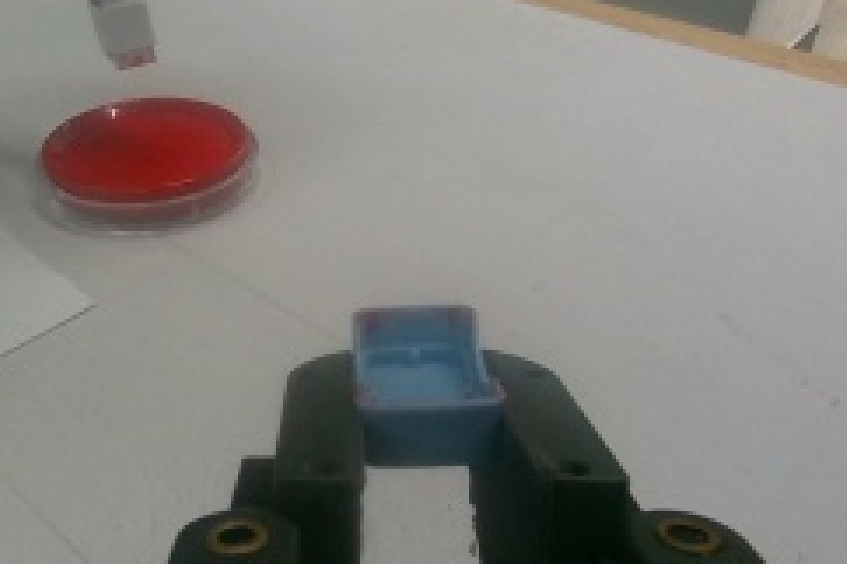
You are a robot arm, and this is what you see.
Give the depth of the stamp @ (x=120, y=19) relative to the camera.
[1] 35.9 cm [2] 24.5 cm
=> 2
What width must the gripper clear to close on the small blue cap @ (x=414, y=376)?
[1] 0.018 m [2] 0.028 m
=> 1
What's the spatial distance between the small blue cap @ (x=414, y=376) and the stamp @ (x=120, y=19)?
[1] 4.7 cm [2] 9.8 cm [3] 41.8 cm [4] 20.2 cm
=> 4
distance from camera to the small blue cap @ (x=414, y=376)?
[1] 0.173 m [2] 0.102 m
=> 2
